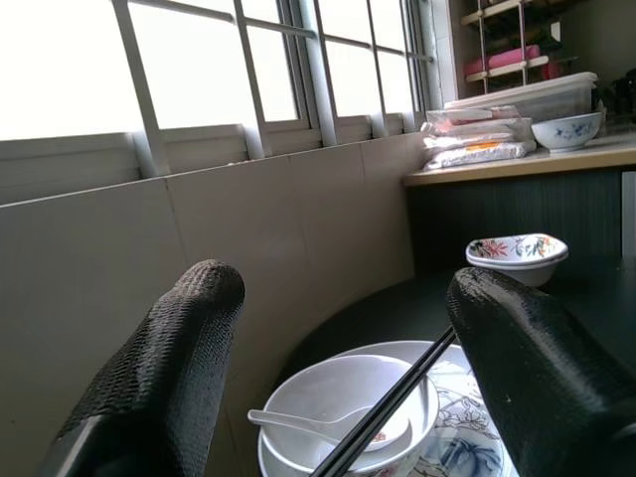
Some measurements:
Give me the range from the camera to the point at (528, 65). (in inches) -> 44.0 in
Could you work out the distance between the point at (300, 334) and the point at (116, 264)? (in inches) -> 11.1 in
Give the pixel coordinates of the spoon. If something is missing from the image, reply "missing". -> (319, 426)
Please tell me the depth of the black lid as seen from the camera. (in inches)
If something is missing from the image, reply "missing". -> missing
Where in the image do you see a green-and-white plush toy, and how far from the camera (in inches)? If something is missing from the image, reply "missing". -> missing
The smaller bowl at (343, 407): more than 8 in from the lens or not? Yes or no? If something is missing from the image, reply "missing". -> yes
